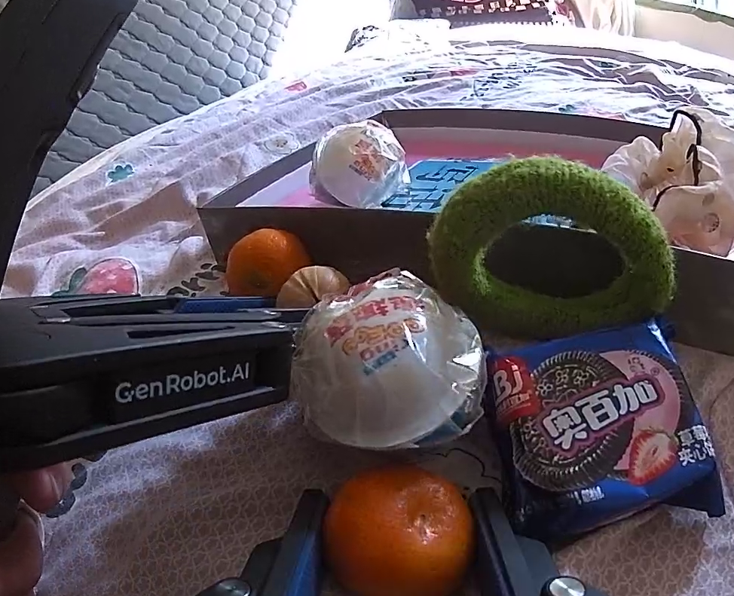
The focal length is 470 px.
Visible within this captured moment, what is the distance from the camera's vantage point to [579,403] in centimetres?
11.0

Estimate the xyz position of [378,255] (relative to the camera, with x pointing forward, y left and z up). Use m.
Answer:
(0.201, -0.005, 0.019)

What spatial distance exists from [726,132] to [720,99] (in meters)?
0.51

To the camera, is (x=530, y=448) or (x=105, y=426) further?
(x=530, y=448)

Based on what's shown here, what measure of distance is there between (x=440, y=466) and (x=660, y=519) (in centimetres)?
6.4

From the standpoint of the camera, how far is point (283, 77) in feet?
2.63

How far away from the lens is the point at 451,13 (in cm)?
166.5

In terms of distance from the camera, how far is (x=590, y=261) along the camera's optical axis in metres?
0.15

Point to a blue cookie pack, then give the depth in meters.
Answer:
[603, 429], 0.103 meters

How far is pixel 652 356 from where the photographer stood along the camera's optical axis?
0.11 metres

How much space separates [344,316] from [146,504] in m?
0.09

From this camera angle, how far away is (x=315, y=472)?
0.13m

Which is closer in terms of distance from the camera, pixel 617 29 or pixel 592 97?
pixel 592 97

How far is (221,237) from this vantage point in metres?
0.25

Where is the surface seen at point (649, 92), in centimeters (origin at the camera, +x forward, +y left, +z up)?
(50.2, -37.0, 30.2)

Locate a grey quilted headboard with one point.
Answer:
(142, 29)

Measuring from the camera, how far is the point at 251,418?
0.16 metres

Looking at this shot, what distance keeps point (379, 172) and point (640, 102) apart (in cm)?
42.1
